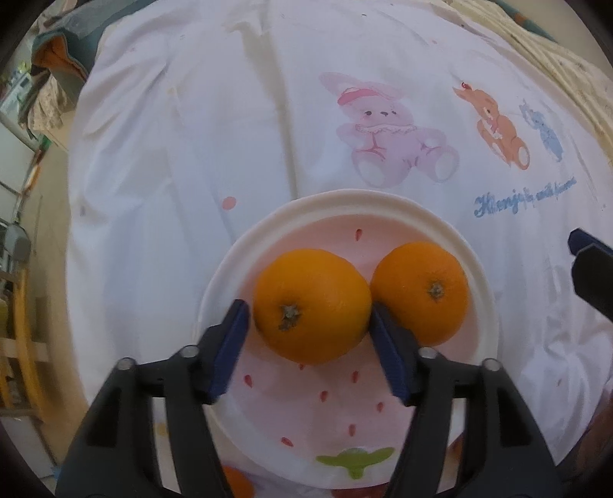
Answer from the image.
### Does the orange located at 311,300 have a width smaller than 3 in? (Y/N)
Y

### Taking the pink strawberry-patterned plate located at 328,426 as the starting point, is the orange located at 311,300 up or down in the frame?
up

